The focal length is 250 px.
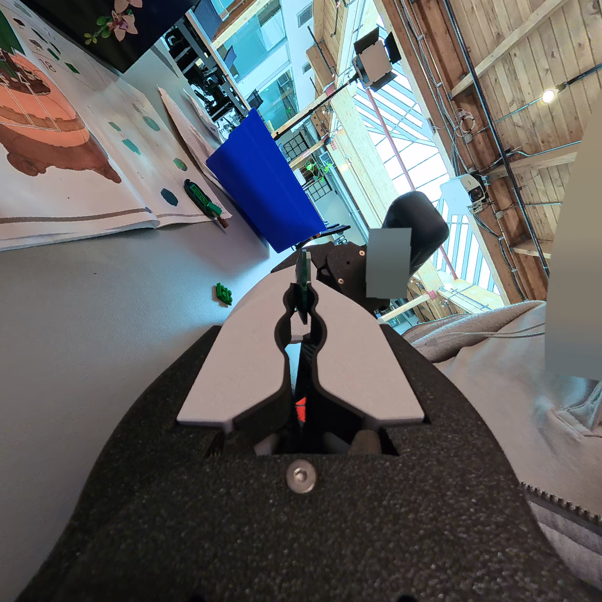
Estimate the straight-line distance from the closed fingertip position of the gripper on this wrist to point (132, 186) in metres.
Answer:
0.135

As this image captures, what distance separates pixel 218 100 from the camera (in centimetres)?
326.1

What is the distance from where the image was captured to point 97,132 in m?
0.178

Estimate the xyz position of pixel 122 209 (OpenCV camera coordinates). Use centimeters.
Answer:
(-10.7, -5.5, 15.2)

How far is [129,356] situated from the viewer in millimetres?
116

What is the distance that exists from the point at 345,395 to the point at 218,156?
409mm

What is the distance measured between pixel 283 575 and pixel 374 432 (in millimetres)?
32

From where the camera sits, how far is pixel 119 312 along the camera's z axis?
124mm

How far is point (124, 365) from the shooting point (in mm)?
112

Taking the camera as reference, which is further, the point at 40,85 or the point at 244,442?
the point at 40,85

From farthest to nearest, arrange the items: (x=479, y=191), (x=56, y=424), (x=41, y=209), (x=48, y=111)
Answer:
1. (x=479, y=191)
2. (x=48, y=111)
3. (x=41, y=209)
4. (x=56, y=424)

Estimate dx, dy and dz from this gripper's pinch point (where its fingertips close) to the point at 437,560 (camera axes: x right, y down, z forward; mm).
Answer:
(21, 49, -105)

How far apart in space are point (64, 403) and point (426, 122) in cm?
460.6

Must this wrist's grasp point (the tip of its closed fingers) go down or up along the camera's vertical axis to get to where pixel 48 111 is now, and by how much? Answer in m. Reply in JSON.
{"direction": "up", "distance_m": 0.092}

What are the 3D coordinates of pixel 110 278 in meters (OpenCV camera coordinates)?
(-0.097, -0.011, 0.129)

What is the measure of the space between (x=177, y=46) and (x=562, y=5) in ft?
10.901

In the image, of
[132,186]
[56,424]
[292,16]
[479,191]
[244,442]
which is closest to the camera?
[244,442]

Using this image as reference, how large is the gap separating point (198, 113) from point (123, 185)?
0.523 metres

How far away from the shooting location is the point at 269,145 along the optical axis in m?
0.368

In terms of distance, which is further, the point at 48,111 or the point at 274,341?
the point at 48,111

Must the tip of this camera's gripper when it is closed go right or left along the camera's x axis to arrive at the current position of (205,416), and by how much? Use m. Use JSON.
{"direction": "left", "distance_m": 0.025}

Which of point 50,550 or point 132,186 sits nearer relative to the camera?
point 50,550

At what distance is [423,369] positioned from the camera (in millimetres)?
77

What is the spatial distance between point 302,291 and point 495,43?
4.284 m

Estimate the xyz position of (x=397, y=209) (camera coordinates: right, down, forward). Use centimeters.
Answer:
(6.8, -6.4, 17.6)

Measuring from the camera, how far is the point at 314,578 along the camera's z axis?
0.038 meters

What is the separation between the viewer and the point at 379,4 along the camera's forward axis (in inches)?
122.80
